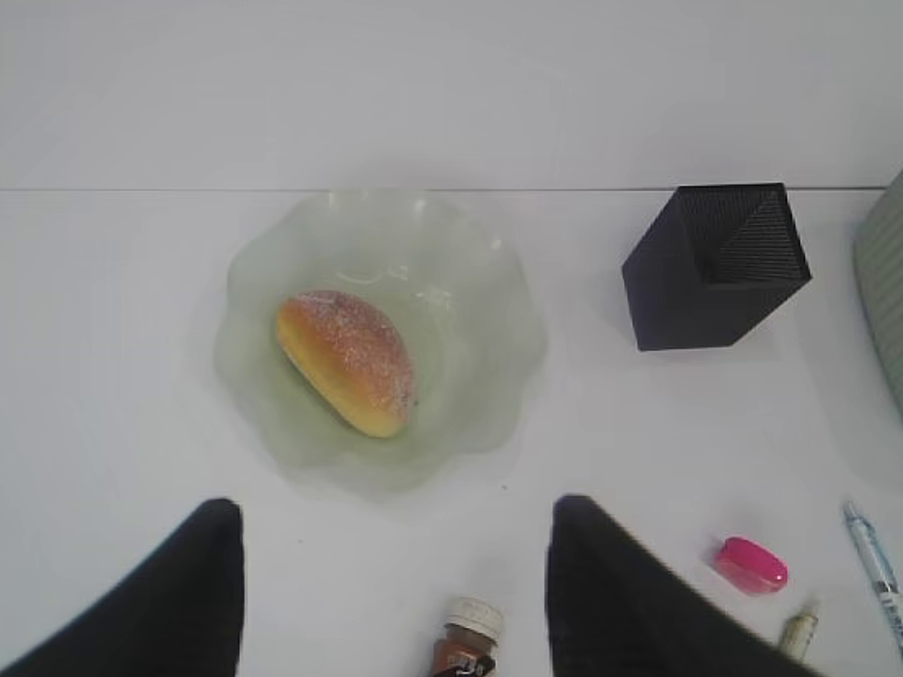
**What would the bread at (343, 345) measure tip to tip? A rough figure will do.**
Roughly 11 centimeters.

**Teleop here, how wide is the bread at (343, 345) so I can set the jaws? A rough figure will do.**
Just about 7 centimeters.

